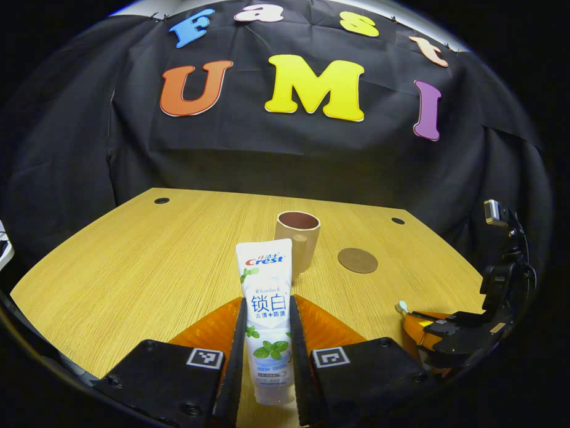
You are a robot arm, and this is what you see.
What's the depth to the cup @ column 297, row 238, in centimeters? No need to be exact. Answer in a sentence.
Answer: It's roughly 26 cm from the lens.
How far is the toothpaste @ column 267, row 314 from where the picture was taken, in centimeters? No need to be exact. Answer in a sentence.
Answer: The depth is 12 cm.
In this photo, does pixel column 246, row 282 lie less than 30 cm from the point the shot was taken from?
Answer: Yes
